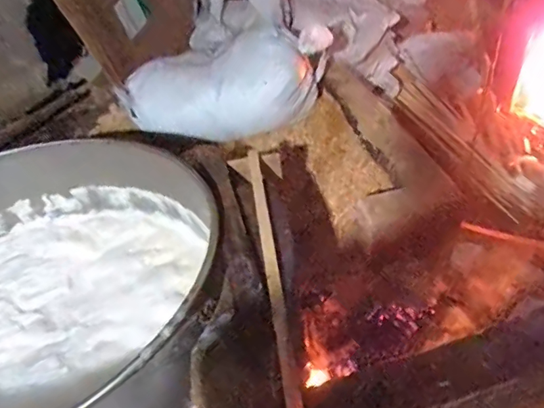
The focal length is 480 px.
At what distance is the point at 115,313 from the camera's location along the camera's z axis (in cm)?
125.3

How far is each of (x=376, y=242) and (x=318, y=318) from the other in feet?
0.91

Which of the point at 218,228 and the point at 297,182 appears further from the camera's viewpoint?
the point at 297,182

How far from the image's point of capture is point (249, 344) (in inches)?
36.24

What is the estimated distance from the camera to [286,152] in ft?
5.66

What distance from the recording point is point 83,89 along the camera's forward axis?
1.98 m

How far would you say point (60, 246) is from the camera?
59.38 inches

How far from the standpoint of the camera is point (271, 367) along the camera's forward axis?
92.5 cm

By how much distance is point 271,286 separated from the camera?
91.4 cm

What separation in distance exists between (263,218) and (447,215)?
0.59 meters

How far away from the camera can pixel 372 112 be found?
169.6 cm

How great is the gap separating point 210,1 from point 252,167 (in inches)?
43.31

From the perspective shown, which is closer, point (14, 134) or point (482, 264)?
point (482, 264)

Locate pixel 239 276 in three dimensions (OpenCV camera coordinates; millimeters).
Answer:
(-63, 144, 946)

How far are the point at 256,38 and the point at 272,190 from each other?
60.7 centimetres

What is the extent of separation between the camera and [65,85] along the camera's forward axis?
1942mm

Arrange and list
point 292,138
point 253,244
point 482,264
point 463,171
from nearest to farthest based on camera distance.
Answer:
1. point 253,244
2. point 482,264
3. point 292,138
4. point 463,171

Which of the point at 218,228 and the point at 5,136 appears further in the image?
the point at 5,136

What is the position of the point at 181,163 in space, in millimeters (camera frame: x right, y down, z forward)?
(-312, -141, 1689)

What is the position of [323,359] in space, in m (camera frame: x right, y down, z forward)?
(0.143, 0.430, 1.310)

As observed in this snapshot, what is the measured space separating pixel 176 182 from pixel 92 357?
72.9 centimetres

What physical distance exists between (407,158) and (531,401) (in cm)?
72.6

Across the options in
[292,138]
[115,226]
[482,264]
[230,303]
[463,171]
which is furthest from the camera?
[463,171]
